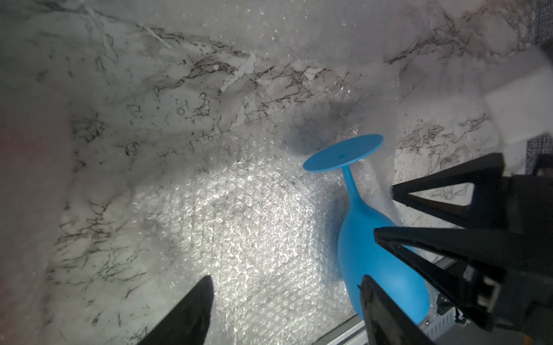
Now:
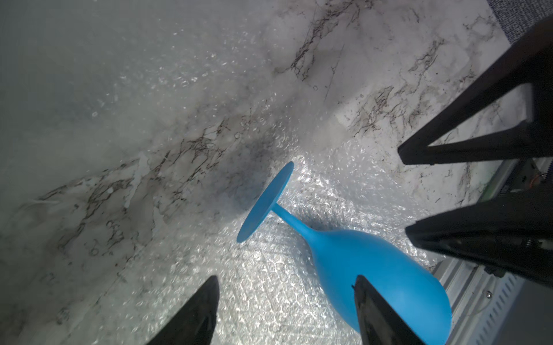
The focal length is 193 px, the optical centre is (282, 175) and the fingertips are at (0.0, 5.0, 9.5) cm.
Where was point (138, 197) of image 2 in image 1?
[234, 88]
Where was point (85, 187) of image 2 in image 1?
[198, 50]
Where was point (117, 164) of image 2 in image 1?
[230, 48]
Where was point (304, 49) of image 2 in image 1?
[403, 54]
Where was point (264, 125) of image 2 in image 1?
[349, 94]
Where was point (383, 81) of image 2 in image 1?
[440, 120]
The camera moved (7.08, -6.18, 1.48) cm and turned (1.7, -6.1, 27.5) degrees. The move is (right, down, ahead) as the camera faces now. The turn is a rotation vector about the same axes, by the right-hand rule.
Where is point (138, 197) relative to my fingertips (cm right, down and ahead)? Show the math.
Same point in image 1: (234, 88)
Lens distortion: small
Without the rotation = (234, 88) rotated by (-1.7, 6.1, -27.5) degrees = (223, 123)
Disparity in x = 223 − 138 = 85 px
Pixels from centre = 223 − 282 = -59 px
Depth = (focal length × move right − pixels from centre × move ahead) / disparity = (193 × 7.08 − (-59) × 1.48) / 85 = (1366.44 − (-87.32)) / 85 = 1453.76 / 85 = 17.1 cm
Right of the camera ≈ -12.8 cm
Down from the camera ≈ 1.8 cm
Offset = (right, down, depth) − fingertips = (-12.8, 1.8, 17.1) − (0.0, 5.0, 9.5) = (-12.8, -3.2, 7.6) cm
Between the fingers? no
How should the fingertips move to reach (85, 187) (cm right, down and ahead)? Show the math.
Same point in image 1: (198, 50)
Lens distortion: small
Without the rotation = (198, 50) rotated by (-1.7, 6.1, -27.5) degrees = (179, 108)
Disparity in x = 179 − 85 = 94 px
Pixels from centre = 179 − 282 = -103 px
Depth = (focal length × move right − pixels from centre × move ahead) / disparity = (193 × 7.08 − (-103) × 1.48) / 94 = (1366.44 − (-152.44)) / 94 = 1518.88 / 94 = 16.2 cm
Right of the camera = (x − centre x) × depth / focal length = (85 − 282) × 16.2 / 193 = -16.5 cm
Down from the camera = (y − centre y) × depth / focal length = (187 − 175) × 16.2 / 193 = 1.0 cm
Offset = (right, down, depth) − fingertips = (-16.5, 1.0, 16.2) − (0.0, 5.0, 9.5) = (-16.5, -4.0, 6.7) cm
Between the fingers? no
